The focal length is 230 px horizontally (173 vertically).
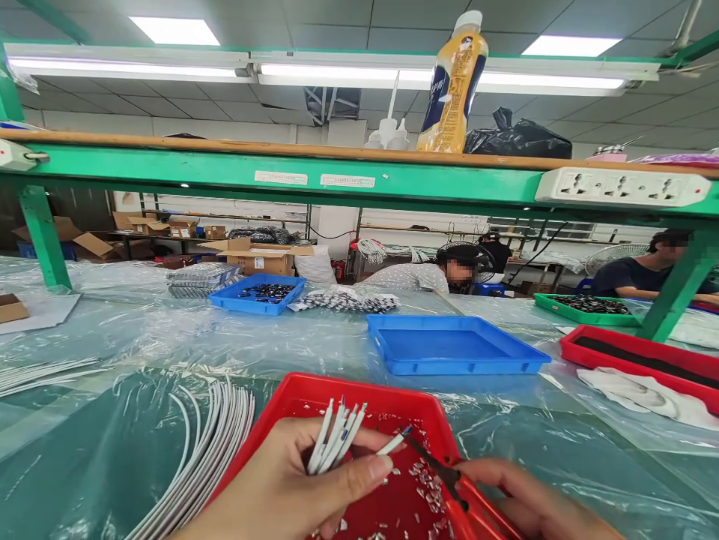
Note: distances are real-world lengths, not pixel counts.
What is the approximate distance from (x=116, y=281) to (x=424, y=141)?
1.226 meters

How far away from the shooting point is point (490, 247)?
2746 millimetres

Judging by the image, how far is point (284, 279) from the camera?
40.47 inches

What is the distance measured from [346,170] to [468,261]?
1.100m

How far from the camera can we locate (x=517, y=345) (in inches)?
25.75

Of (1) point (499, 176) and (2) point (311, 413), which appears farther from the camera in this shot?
(2) point (311, 413)

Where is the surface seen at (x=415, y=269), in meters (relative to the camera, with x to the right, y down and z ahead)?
(0.283, -0.008, 1.251)

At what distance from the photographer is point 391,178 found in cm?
32.7

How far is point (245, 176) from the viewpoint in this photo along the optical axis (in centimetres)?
31.5

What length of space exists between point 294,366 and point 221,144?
1.735 feet

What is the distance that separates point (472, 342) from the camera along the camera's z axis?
704 millimetres

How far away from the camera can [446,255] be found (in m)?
1.316

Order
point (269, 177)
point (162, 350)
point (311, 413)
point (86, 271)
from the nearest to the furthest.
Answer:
point (269, 177)
point (311, 413)
point (162, 350)
point (86, 271)

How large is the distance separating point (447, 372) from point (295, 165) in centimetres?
59.8

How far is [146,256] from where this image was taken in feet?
10.426

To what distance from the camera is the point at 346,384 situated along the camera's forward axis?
0.390 metres

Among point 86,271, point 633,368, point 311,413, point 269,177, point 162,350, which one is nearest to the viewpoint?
point 269,177

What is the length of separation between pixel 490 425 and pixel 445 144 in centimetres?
56.9

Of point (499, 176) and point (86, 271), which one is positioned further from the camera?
point (86, 271)

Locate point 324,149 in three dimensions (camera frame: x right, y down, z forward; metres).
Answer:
(-0.047, -0.207, 0.297)

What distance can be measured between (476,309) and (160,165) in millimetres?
1115

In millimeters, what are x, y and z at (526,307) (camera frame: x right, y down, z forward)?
(717, 214, 1108)
